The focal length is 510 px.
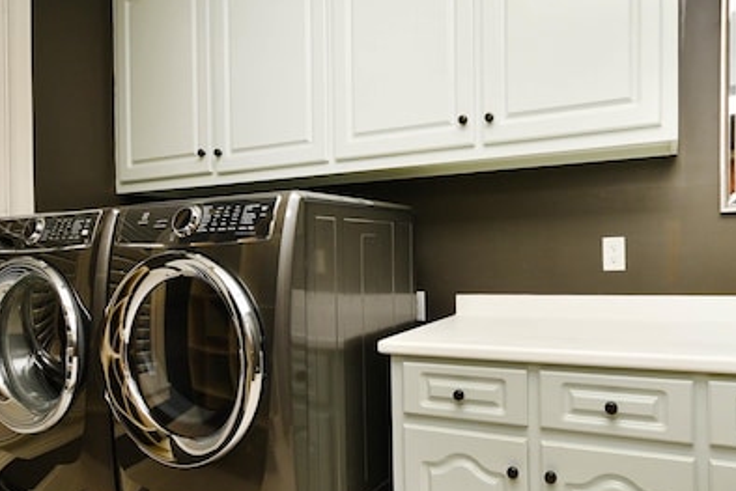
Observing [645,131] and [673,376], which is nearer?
[673,376]

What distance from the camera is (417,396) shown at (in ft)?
4.62

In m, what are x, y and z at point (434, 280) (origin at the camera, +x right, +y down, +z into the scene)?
(0.27, 0.14, 1.98)

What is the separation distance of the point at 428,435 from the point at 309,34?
1376 mm

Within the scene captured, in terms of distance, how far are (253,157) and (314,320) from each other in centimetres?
84

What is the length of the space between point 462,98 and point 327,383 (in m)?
0.94

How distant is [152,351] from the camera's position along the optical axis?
5.01ft

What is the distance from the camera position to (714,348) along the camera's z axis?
1.08 m

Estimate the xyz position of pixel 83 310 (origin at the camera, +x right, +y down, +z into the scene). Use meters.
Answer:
(-0.82, 0.20, 1.66)

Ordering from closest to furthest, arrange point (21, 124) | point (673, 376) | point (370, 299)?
point (673, 376), point (370, 299), point (21, 124)

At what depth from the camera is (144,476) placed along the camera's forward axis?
1540mm

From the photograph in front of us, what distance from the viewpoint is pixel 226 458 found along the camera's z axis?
137 centimetres

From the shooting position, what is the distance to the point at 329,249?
4.70 feet

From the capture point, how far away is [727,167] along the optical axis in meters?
1.45

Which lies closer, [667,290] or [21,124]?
[667,290]

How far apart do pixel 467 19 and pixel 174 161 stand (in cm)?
129

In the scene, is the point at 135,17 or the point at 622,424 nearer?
the point at 622,424

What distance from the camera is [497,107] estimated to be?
4.99 feet

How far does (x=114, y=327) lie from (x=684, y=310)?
5.58 ft

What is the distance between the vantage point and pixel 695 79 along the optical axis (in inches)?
59.4

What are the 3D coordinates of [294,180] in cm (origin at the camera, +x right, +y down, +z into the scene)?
(-27, -25, 207)

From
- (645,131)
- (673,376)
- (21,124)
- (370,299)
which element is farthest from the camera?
(21,124)

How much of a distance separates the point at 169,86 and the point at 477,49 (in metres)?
1.28
